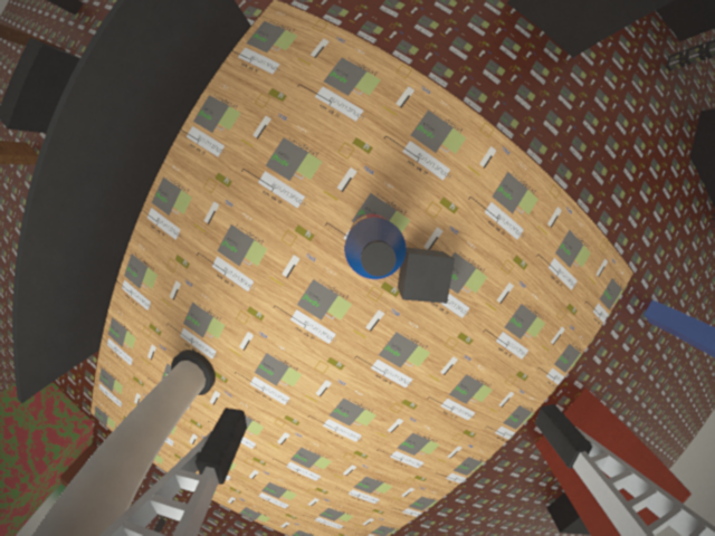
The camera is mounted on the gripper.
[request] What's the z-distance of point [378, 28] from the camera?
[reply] approximately 112.3 centimetres
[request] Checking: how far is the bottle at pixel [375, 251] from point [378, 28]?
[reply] approximately 136.3 centimetres
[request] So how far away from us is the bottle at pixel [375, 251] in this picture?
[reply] approximately 26.7 centimetres
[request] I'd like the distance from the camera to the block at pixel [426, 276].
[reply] approximately 40.7 centimetres
